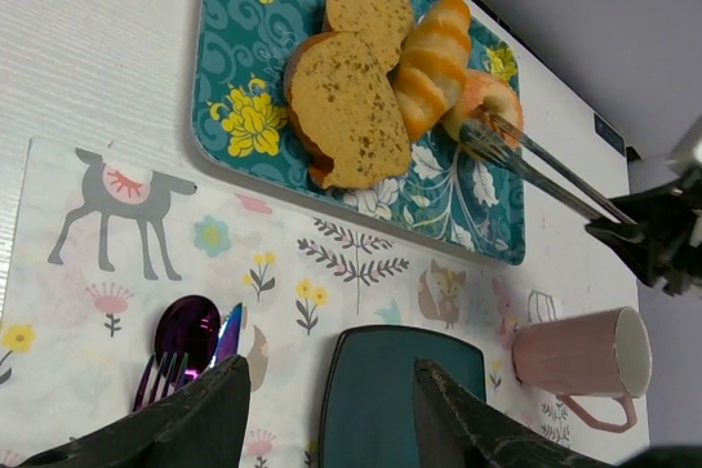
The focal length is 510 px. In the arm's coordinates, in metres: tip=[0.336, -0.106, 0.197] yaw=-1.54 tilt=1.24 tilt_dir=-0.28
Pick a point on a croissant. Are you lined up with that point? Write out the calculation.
Croissant: at (430, 78)
Where the gripper would land, going straight down: (125, 398)
Error right in the picture ~ 0.198 m
Error up in the picture ~ 0.271 m
Picture right, in the arm's axes = (cos(yaw), sin(yaw)) = (cos(-1.54), sin(-1.54)) = (0.031, -1.000)
Picture up, in the arm's axes = (-sin(yaw), cos(yaw)) = (1.000, 0.031)
Move = error right * picture right + error up * picture up = 0.198 * (0.031, -1.000) + 0.271 * (1.000, 0.031) = (0.277, -0.190) m
New position = tip + move = (0.336, -0.106) + (0.277, -0.190) = (0.613, -0.296) m
Distance to move = sqrt(0.277**2 + (-0.190)**2) = 0.336 m
Lined up (within 0.02 m)? 0.336 >= 0.02, so no
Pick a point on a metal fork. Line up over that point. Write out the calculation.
Metal fork: at (169, 377)
Where the gripper would land, going straight down: (125, 398)
Error right in the picture ~ 0.018 m
Error up in the picture ~ 0.011 m
Picture right, in the arm's axes = (cos(yaw), sin(yaw)) = (cos(-1.54), sin(-1.54)) = (0.031, -1.000)
Picture up, in the arm's axes = (-sin(yaw), cos(yaw)) = (1.000, 0.031)
Move = error right * picture right + error up * picture up = 0.018 * (0.031, -1.000) + 0.011 * (1.000, 0.031) = (0.012, -0.018) m
New position = tip + move = (0.336, -0.106) + (0.012, -0.018) = (0.348, -0.124) m
Distance to move = sqrt(0.012**2 + (-0.018)**2) = 0.022 m
Lined up already (within 0.02 m)? 0.022 >= 0.02, so no
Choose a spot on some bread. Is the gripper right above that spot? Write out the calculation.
Bread: at (345, 114)
Where the gripper would land, going straight down: (125, 398)
Error right in the picture ~ 0.118 m
Error up in the picture ~ 0.207 m
Picture right, in the arm's axes = (cos(yaw), sin(yaw)) = (cos(-1.54), sin(-1.54)) = (0.031, -1.000)
Picture up, in the arm's axes = (-sin(yaw), cos(yaw)) = (1.000, 0.031)
Move = error right * picture right + error up * picture up = 0.118 * (0.031, -1.000) + 0.207 * (1.000, 0.031) = (0.211, -0.112) m
New position = tip + move = (0.336, -0.106) + (0.211, -0.112) = (0.547, -0.218) m
Distance to move = sqrt(0.211**2 + (-0.112)**2) = 0.239 m
Lined up (within 0.02 m)? 0.239 >= 0.02, so no
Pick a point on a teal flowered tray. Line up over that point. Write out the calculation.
Teal flowered tray: at (456, 200)
Where the gripper would land, going straight down: (125, 398)
Error right in the picture ~ 0.287 m
Error up in the picture ~ 0.204 m
Picture right, in the arm's axes = (cos(yaw), sin(yaw)) = (cos(-1.54), sin(-1.54)) = (0.031, -1.000)
Picture up, in the arm's axes = (-sin(yaw), cos(yaw)) = (1.000, 0.031)
Move = error right * picture right + error up * picture up = 0.287 * (0.031, -1.000) + 0.204 * (1.000, 0.031) = (0.213, -0.281) m
New position = tip + move = (0.336, -0.106) + (0.213, -0.281) = (0.549, -0.387) m
Distance to move = sqrt(0.213**2 + (-0.281)**2) = 0.353 m
Lined up already (within 0.02 m)? 0.353 >= 0.02, so no
